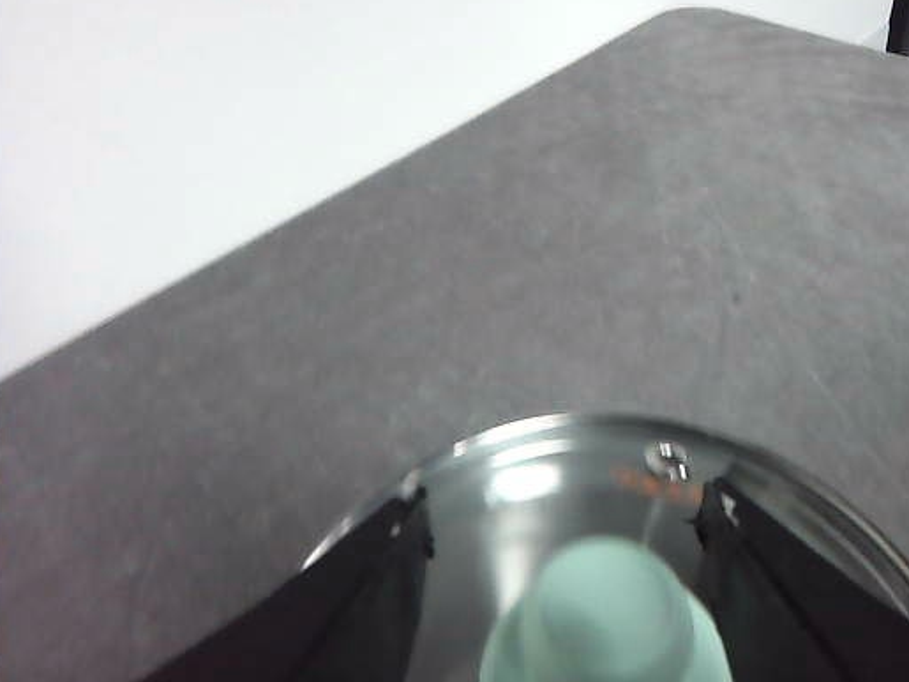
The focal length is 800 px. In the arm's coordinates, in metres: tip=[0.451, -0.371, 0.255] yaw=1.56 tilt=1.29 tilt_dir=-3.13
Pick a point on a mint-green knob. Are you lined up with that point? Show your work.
Mint-green knob: at (609, 640)
Where the gripper would land if it went straight down: (585, 614)
Error right in the image ≈ 0.004 m
Error up in the image ≈ -0.004 m
Image right, in the arm's axes = (cos(yaw), sin(yaw)) = (cos(1.56), sin(1.56)) = (0.011, 1.000)
Image up, in the arm's axes = (-sin(yaw), cos(yaw)) = (-1.000, 0.011)
Move = error right · image right + error up · image up = 0.004 · (0.011, 1.000) + (-0.004) · (-1.000, 0.011) = (0.004, 0.004) m
Goal = tip + move = (0.451, -0.371) + (0.004, 0.004) = (0.455, -0.367) m
Length of the move = √(0.004² + 0.004²) = 0.006 m
Lined up (within 0.02 m)? 0.006 < 0.02, so yes
